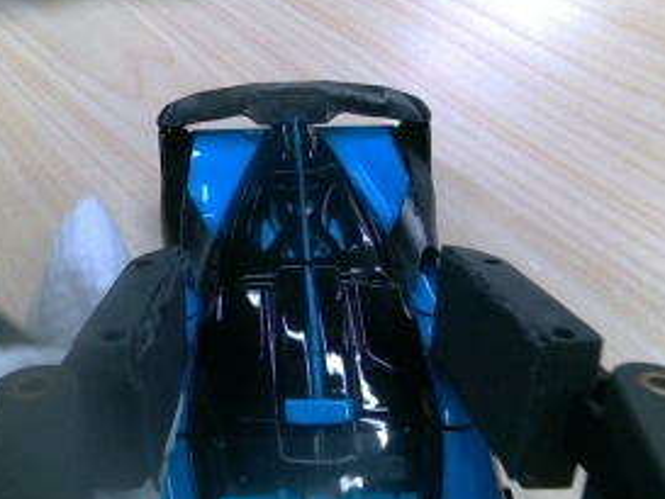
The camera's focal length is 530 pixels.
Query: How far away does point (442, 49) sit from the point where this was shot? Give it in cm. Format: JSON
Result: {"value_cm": 20.7}
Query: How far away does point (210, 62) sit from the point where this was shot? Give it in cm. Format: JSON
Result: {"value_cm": 19.6}
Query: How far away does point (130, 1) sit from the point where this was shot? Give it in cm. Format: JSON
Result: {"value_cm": 21.9}
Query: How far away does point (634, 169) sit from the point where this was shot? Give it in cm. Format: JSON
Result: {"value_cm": 17.5}
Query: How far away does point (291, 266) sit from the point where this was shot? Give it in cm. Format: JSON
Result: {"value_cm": 10.5}
